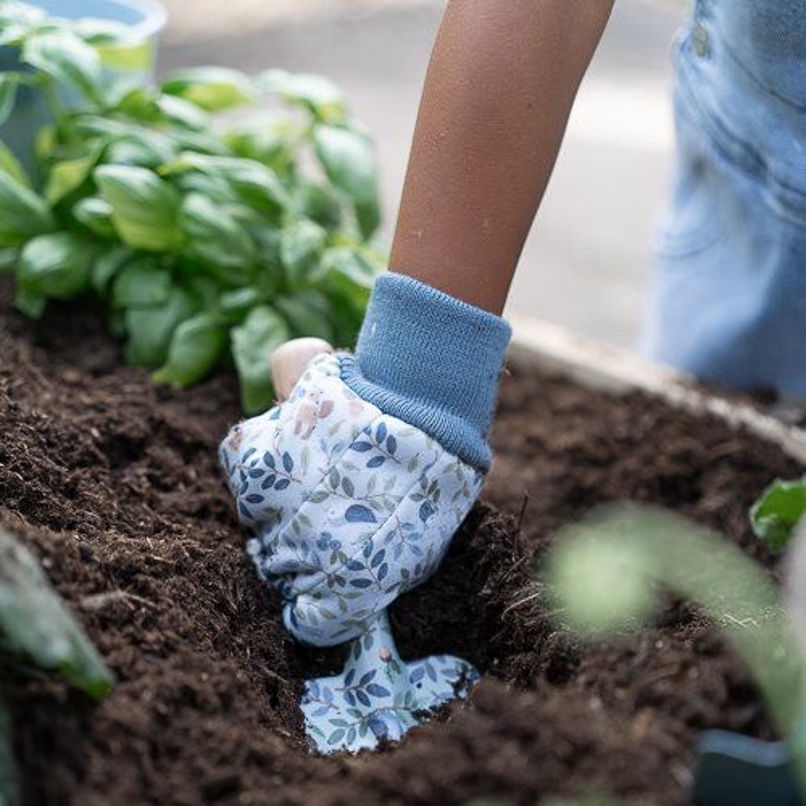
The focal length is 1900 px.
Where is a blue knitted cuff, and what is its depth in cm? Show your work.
Location: (431, 363)
Edge pixels: (376, 281), (490, 460)
Size in the image = √((490 - 376)² + (460 - 281)²) = 212 px
Physical size ≈ 8.5 cm
Depth = focal length · physical size / size in the image = 1900 · 8.5 / 212 = 76.2 cm
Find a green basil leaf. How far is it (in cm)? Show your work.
Location: (239, 179)
Edge pixels: (179, 157), (287, 199)
Size in the image = √((287 - 179)² + (199 - 157)²) = 116 px
Physical size ≈ 6.2 cm
Depth = focal length · physical size / size in the image = 1900 · 6.2 / 116 = 101.6 cm
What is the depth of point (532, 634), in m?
0.759
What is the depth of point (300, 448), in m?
0.757
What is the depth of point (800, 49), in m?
0.881
